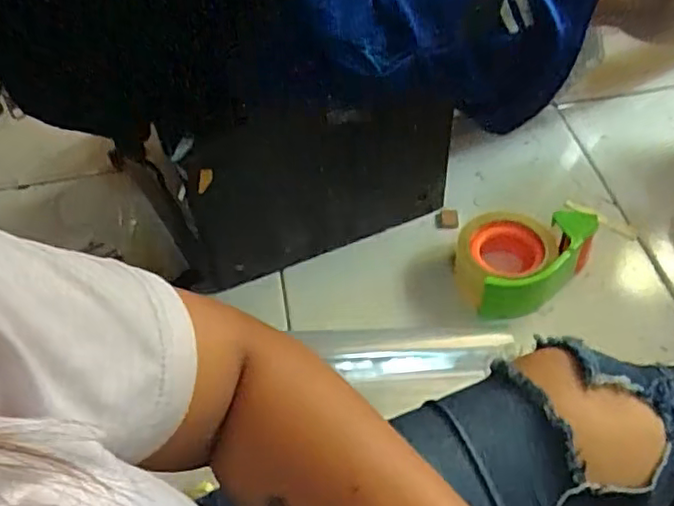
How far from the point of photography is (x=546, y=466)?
0.377 m

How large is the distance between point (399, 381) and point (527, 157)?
35.3 centimetres

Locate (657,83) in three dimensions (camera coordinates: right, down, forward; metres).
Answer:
(0.448, -0.237, 0.873)

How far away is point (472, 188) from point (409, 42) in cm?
32.0

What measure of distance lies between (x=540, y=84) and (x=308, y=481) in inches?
19.43

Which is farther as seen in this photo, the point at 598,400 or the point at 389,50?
the point at 389,50

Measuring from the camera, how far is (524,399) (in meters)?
0.404

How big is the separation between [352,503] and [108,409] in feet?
0.385

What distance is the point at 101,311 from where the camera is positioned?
9.58 inches

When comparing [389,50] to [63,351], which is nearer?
[63,351]

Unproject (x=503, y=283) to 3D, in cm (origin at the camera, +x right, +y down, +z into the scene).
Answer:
(16.5, 3.0, 61.8)

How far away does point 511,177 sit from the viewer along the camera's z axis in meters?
0.775

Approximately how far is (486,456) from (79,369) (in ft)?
0.840

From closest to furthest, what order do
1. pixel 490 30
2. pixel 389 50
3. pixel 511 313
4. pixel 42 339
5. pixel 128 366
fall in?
pixel 42 339 < pixel 128 366 < pixel 389 50 < pixel 490 30 < pixel 511 313

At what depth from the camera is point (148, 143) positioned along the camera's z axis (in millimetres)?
565

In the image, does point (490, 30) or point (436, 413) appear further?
point (490, 30)

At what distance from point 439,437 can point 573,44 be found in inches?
15.97

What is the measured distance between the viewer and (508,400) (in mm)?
407

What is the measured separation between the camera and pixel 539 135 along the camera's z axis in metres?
0.797

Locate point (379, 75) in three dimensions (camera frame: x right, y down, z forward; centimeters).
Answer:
(3.5, -14.6, 51.5)

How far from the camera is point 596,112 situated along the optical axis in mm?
836

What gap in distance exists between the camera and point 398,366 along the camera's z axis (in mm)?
609

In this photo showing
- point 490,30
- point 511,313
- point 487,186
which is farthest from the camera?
point 487,186
